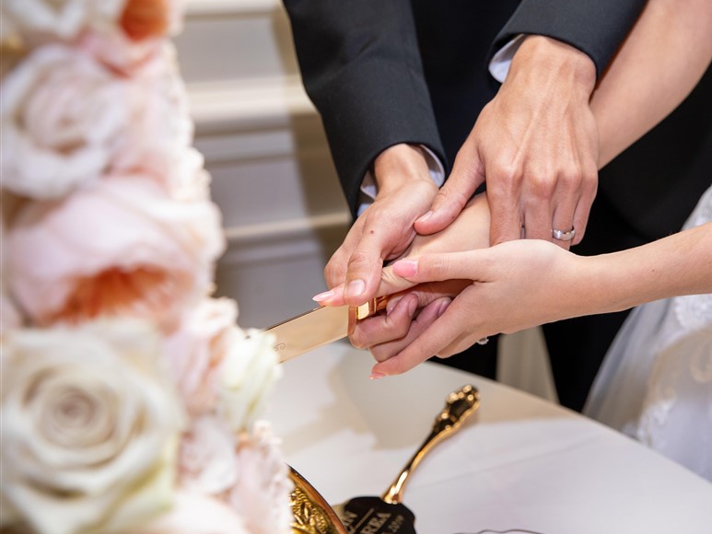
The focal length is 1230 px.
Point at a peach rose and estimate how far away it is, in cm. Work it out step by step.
Location: (113, 254)
Opposite edges: (6, 263), (222, 243)
Size in pixels = √((222 − 6)² + (263 − 243)²) = 217 px
Real size ≈ 9.6 cm
Depth = focal length × real size ÷ size in pixels = 1230 × 9.6 ÷ 217 = 54.4 cm
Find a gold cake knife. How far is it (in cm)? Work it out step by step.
Location: (320, 327)
Opposite edges: (275, 344), (388, 299)
Size in pixels = √((388 − 275)² + (344 − 299)²) = 122 px
Real size ≈ 9.0 cm
Depth = focal length × real size ÷ size in pixels = 1230 × 9.0 ÷ 122 = 90.7 cm
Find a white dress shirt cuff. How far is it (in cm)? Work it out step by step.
Location: (373, 182)
Opposite edges: (358, 195), (440, 163)
Size in pixels = √((440 − 358)² + (195 − 163)²) = 88 px
Real size ≈ 8.1 cm
Depth = focal length × real size ÷ size in pixels = 1230 × 8.1 ÷ 88 = 113.2 cm
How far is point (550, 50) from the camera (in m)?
1.081
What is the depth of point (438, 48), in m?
1.289
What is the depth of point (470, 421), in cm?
104.0
